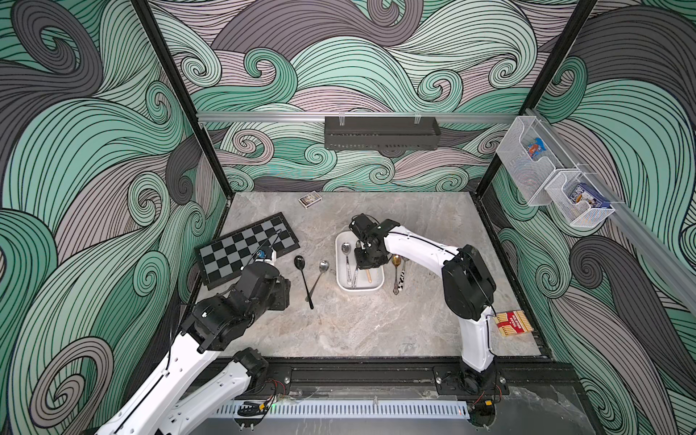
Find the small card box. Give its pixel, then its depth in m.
(309, 199), 1.191 m
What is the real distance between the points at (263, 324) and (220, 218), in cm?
57.5
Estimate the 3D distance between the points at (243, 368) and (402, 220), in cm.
79.8
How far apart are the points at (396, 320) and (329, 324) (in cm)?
22.0
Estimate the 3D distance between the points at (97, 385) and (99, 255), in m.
0.29
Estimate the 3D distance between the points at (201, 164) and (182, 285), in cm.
46.7
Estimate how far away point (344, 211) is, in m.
1.17
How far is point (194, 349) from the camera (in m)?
0.42
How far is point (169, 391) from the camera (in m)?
0.40
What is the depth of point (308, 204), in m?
1.17
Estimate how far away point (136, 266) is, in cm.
71.7
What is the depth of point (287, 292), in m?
0.63
